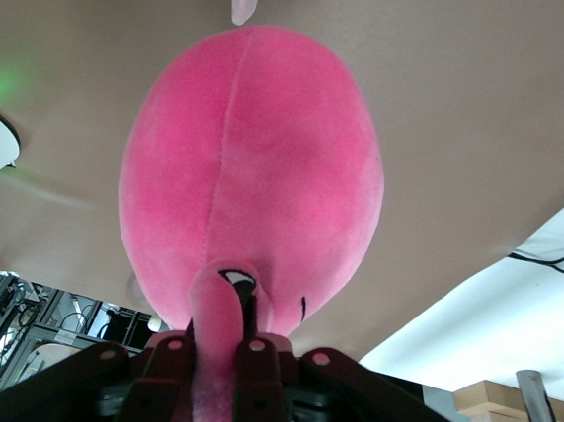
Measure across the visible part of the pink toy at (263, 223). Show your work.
Physical span ≈ 15.0 cm
Edge pixels: (192, 47), (303, 319)
Span in pixels = sqrt((303 - 192)^2 + (319 - 47)^2) = 294 px
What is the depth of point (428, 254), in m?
0.756
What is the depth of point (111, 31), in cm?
53.5
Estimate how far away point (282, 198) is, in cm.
16.9
